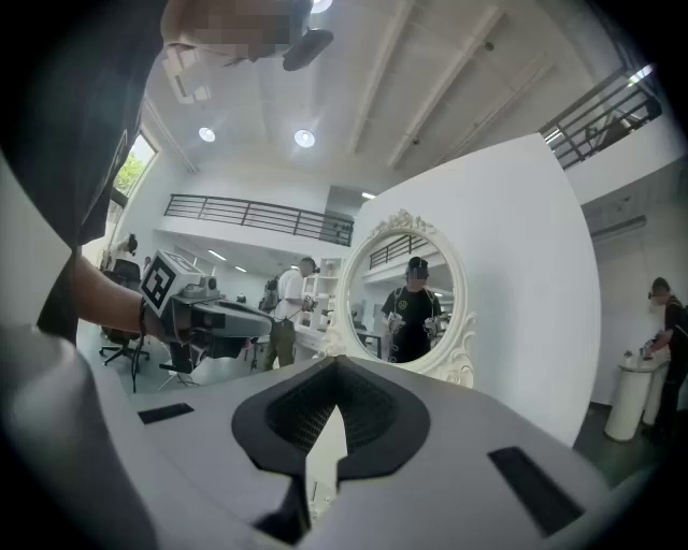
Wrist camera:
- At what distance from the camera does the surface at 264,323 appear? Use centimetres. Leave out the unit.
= 18.9
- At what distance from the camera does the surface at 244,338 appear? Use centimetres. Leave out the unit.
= 20.0
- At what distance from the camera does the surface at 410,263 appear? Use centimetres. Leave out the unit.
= 71.8
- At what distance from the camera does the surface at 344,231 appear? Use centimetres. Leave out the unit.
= 410.9
